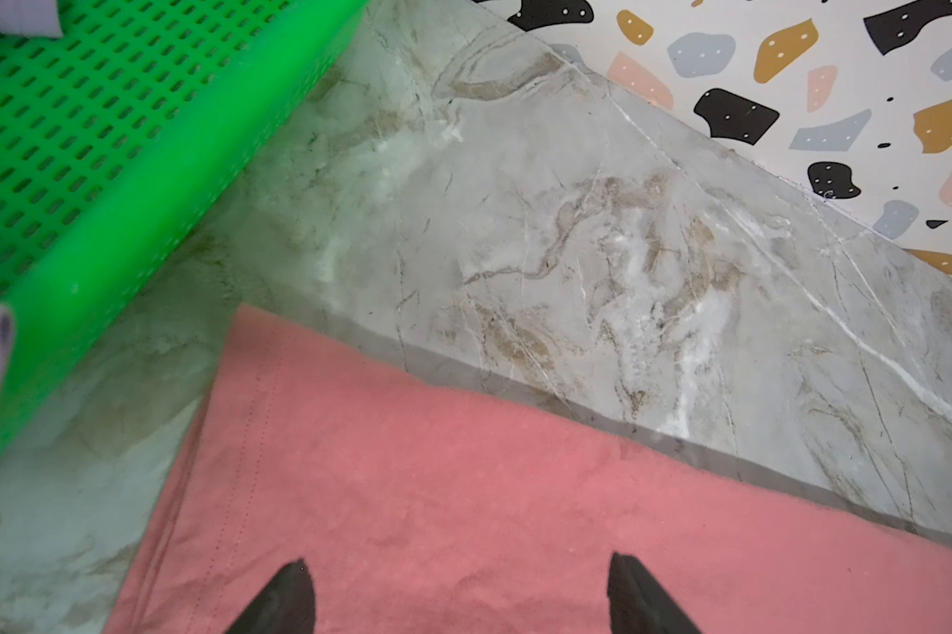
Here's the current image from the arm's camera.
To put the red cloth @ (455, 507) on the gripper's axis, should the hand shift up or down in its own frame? down
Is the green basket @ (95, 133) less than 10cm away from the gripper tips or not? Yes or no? no
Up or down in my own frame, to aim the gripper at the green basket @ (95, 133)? up
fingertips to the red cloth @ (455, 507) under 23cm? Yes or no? yes
